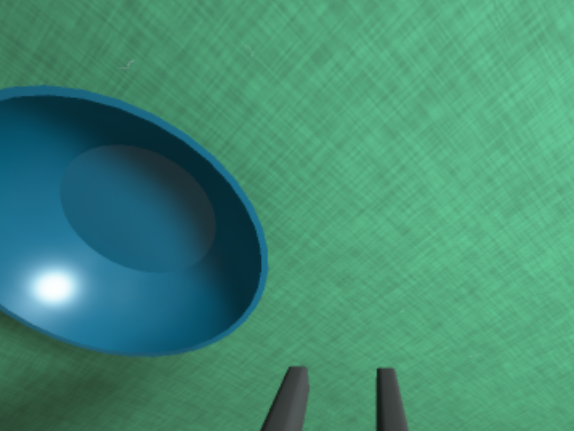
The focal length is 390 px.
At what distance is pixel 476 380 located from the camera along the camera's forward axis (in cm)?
25.7

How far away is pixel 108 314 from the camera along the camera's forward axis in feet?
0.738

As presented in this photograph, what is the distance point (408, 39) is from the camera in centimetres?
16.8

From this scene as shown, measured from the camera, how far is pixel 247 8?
0.173 meters

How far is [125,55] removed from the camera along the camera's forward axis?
0.187 meters

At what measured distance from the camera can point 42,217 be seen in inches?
8.53

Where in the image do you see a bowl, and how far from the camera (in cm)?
(92,221), 22.1 cm

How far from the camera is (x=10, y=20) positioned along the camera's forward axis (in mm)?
188
